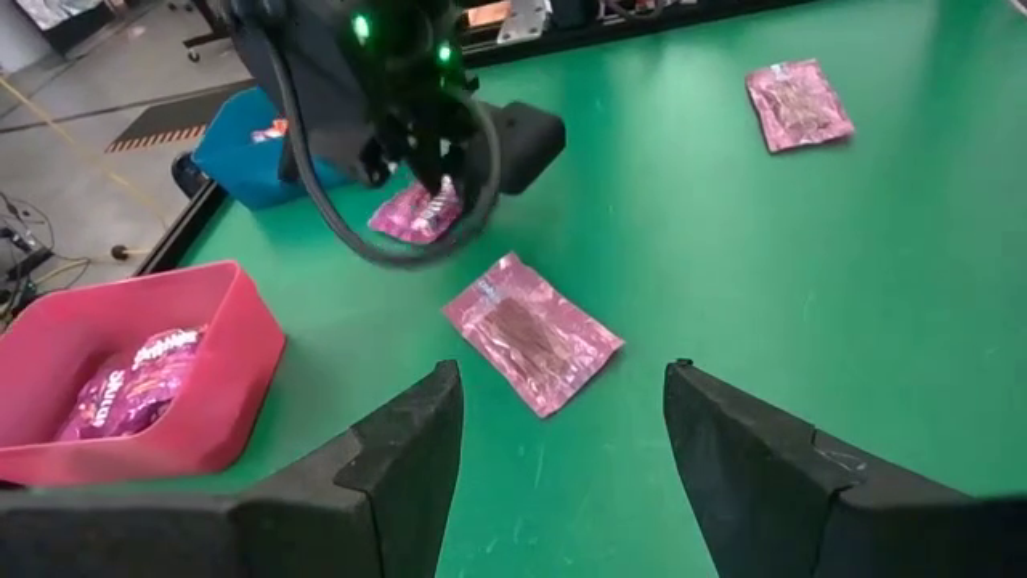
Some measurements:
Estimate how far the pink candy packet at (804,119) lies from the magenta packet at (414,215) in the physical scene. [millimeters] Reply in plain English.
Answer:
approx 299 mm
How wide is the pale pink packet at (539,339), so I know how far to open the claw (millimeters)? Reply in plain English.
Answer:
Approximately 61 mm.
